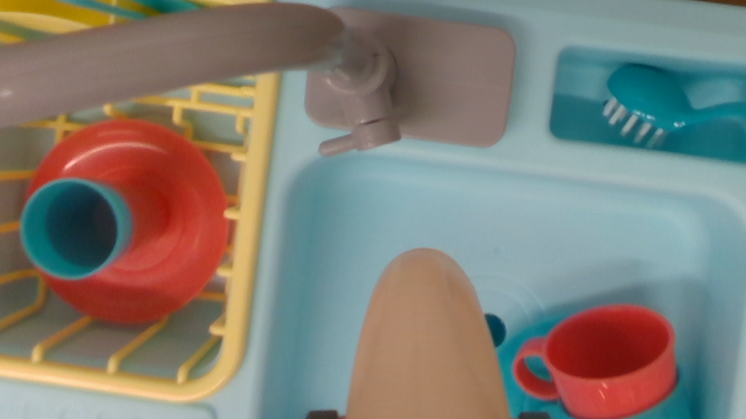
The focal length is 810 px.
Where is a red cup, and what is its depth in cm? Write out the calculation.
Location: (607, 355)
Endpoints: (513, 372), (675, 357)
Size in the image = √((675 − 513)² + (372 − 357)²) = 163 px
True size ≈ 7.8 cm
Depth = focal length × true size / size in the image = 810 × 7.8 / 163 = 38.8 cm
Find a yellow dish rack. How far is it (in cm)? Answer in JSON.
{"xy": [180, 358], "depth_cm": 37.2}
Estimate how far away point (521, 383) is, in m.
0.394
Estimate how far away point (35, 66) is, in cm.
17.2
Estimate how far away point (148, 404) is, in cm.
35.8
